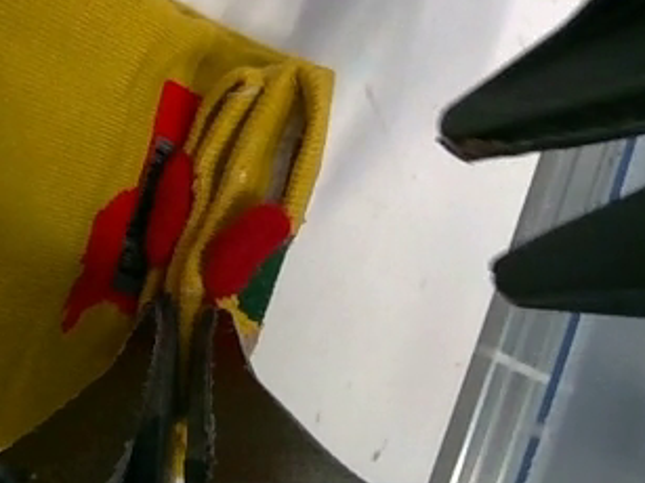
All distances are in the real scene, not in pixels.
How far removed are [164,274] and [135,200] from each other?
0.047 ft

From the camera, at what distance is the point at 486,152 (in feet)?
0.479

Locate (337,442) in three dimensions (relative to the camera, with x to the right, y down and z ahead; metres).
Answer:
(0.004, 0.058, 0.240)

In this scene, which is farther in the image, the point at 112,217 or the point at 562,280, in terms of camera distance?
the point at 562,280

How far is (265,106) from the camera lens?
149 millimetres

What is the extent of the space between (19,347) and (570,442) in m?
0.339

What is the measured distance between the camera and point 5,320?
0.405 ft

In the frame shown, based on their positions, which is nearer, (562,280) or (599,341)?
(562,280)

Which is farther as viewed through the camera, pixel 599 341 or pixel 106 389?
pixel 599 341

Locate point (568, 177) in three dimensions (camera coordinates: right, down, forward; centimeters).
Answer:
(9.7, -2.6, 34.0)

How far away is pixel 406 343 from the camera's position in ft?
0.861

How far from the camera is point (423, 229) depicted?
25.5cm

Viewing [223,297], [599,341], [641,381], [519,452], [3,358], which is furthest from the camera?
[641,381]

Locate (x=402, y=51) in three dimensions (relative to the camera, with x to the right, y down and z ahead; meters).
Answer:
(0.021, -0.051, 0.223)

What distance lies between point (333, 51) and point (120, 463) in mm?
140

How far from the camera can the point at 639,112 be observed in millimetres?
130

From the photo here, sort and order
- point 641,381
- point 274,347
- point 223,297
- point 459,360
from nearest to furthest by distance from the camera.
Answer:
point 223,297
point 274,347
point 459,360
point 641,381

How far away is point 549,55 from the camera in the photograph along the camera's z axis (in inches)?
5.90

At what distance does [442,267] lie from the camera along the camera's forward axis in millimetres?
270

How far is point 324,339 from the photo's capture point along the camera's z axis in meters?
0.223

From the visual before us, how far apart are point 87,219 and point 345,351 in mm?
117

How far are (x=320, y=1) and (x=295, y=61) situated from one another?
42 millimetres

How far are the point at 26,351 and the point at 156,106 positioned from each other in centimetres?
4.6
